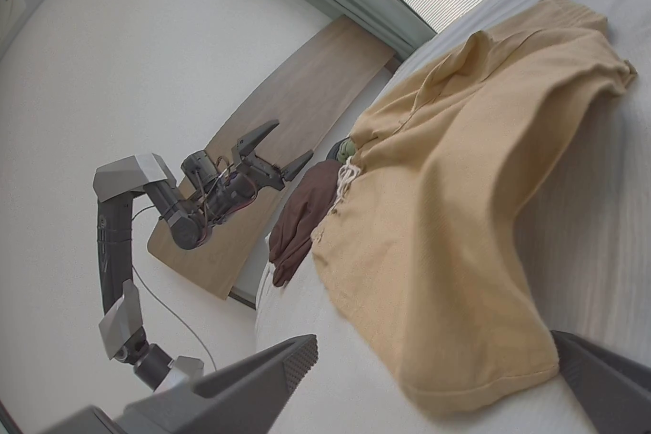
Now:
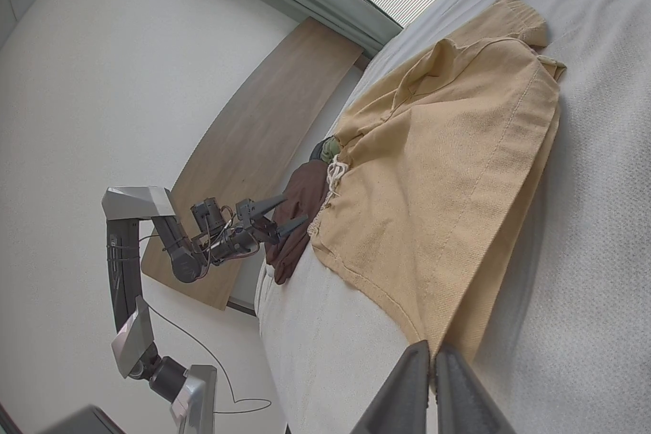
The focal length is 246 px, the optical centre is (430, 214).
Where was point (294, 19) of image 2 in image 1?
[328, 15]
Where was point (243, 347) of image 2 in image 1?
[238, 340]
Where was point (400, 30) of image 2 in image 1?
[434, 34]
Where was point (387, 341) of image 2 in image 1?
[373, 398]
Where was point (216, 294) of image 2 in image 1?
[219, 282]
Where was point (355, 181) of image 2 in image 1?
[365, 188]
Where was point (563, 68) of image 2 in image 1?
[633, 75]
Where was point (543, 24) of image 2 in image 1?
[602, 20]
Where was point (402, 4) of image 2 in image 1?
[439, 12]
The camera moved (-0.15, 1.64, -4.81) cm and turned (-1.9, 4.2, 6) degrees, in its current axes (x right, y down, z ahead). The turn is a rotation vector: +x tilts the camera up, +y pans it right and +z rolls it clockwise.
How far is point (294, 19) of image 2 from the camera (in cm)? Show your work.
Match in image 1: (328, 15)
Lens distortion: too large to triangulate
Depth ≈ 108.5 cm
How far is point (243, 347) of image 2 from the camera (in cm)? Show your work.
Match in image 1: (238, 340)
Lens distortion: too large to triangulate
Depth ≈ 69.9 cm
